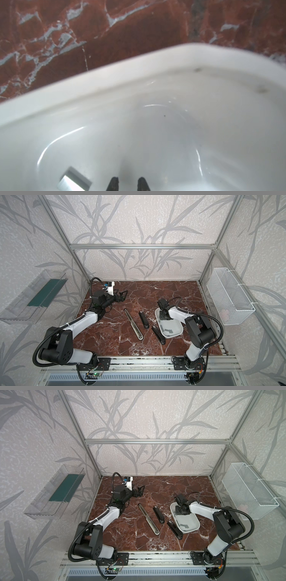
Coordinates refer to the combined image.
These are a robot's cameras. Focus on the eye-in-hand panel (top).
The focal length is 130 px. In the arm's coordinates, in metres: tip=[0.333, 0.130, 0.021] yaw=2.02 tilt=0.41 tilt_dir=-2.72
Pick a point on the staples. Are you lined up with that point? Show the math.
Staples: at (75, 187)
Spot straight below the gripper: (124, 177)
Offset right in the image: about -0.038 m
Offset up in the image: about -0.006 m
Image right, in the arm's axes = (cos(yaw), sin(yaw)) = (cos(2.02), sin(2.02)) = (-0.434, 0.901)
Image up, in the arm's axes = (-sin(yaw), cos(yaw)) = (-0.901, -0.434)
Move = offset right * image right + offset up * image up = -0.038 * (-0.434, 0.901) + (-0.006) * (-0.901, -0.434) = (0.022, -0.032) m
New position = tip + move = (0.333, 0.130) + (0.022, -0.032) = (0.355, 0.098) m
Length of the move = sqrt(0.022^2 + (-0.032)^2) = 0.039 m
Lined up (within 0.02 m)? 0.039 >= 0.02, so no
